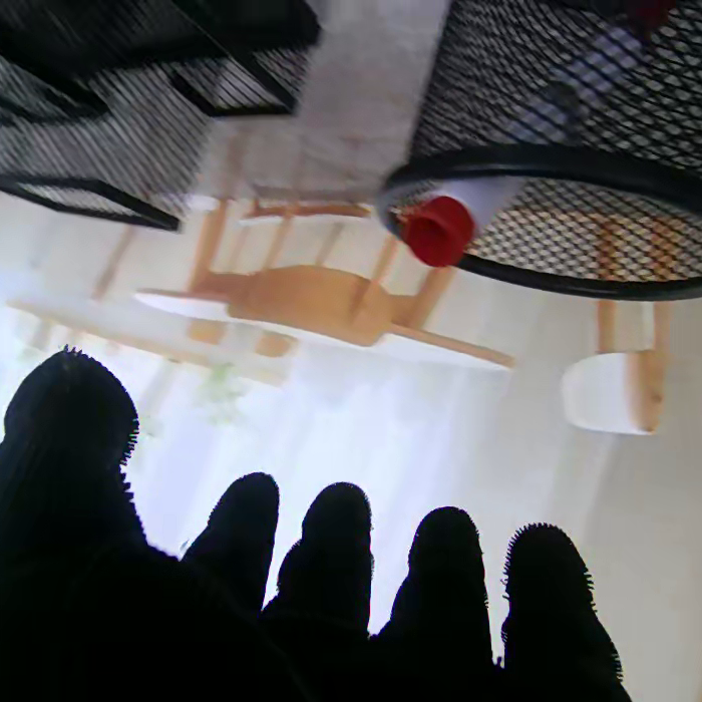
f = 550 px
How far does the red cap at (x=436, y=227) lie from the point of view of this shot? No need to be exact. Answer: 12 centimetres
